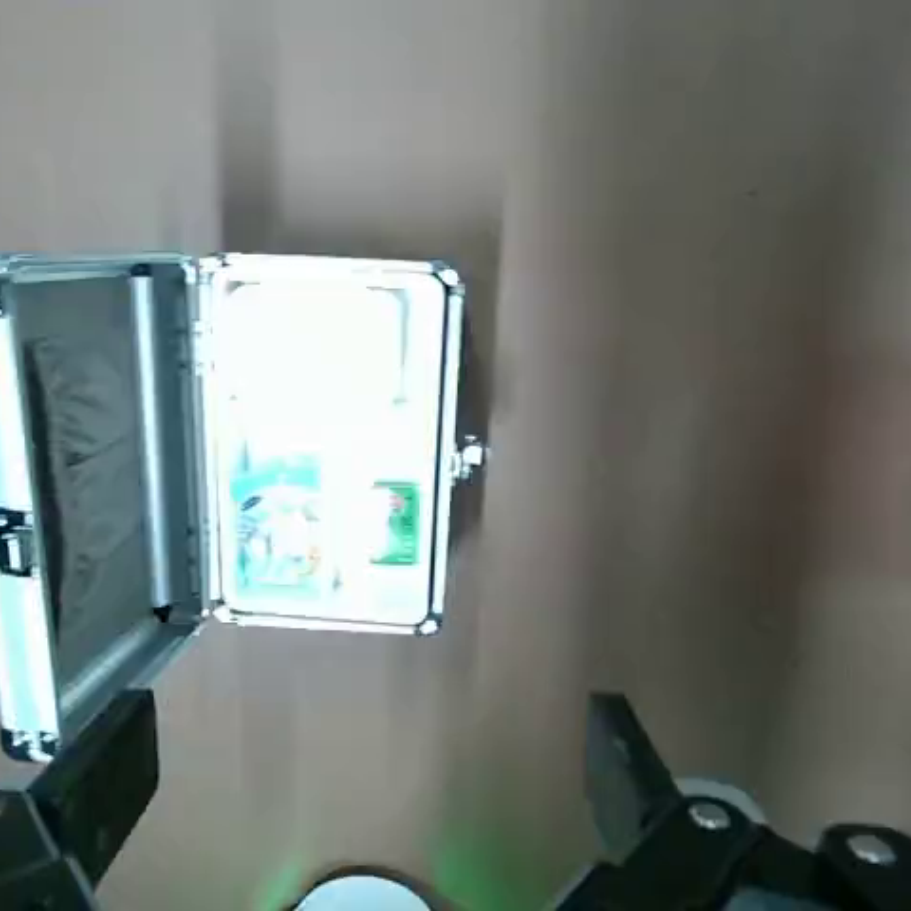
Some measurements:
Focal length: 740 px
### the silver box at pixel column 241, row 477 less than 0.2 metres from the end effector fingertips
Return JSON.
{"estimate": false}

